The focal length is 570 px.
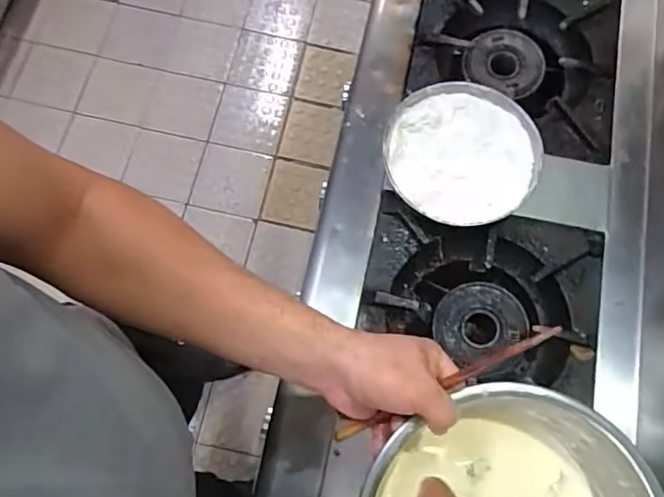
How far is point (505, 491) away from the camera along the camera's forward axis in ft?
1.74

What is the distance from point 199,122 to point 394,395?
4.573 ft

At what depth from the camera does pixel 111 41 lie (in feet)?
5.78

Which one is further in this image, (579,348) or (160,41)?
(160,41)

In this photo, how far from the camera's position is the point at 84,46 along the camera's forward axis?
1.72 m

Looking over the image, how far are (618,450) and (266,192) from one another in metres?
1.27

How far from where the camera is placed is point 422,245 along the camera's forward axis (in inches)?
29.67

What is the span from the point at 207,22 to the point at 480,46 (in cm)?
118.0

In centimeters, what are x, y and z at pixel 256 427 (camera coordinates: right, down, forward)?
(-19.0, 45.0, 142.4)

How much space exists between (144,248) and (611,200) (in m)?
0.63

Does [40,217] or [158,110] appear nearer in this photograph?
[40,217]

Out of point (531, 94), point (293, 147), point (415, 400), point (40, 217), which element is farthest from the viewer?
point (293, 147)

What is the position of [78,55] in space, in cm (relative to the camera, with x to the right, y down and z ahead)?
(-76.4, -58.2, 170.7)

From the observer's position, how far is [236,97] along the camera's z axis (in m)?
1.67

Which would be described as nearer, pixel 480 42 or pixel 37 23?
pixel 480 42

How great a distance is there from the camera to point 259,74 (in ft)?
5.68

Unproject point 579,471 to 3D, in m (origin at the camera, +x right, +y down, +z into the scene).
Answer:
(0.232, 0.210, 0.532)

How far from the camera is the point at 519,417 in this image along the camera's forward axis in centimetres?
53.4

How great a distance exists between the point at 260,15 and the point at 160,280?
1.55 m

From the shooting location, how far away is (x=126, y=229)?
410 mm

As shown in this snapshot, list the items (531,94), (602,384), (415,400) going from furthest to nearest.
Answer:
(531,94)
(602,384)
(415,400)

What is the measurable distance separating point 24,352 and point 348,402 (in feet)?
0.82

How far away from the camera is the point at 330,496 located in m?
0.67
